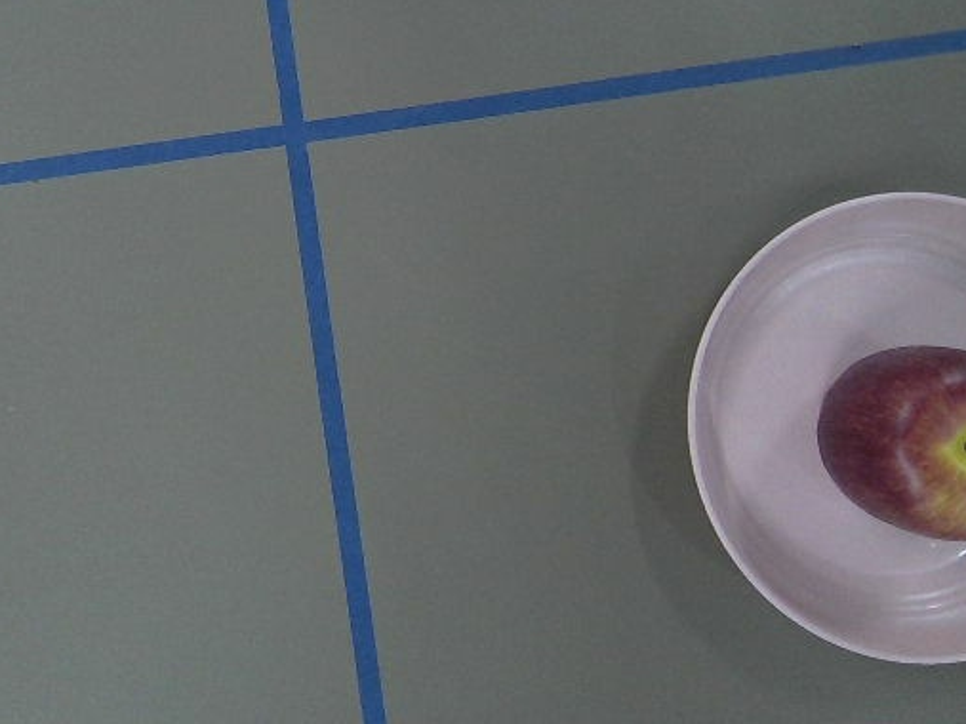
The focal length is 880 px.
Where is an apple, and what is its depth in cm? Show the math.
Position in the image: (904, 414)
Edge pixels: (902, 347), (902, 526)
Size in pixels = 526 - 347 = 179 px
Physical size ≈ 7.2 cm
Depth = focal length · physical size / size in pixels = 880 · 7.2 / 179 = 35.4 cm
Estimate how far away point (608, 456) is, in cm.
41.0
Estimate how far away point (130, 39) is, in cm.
42.7
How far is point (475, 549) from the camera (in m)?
0.408
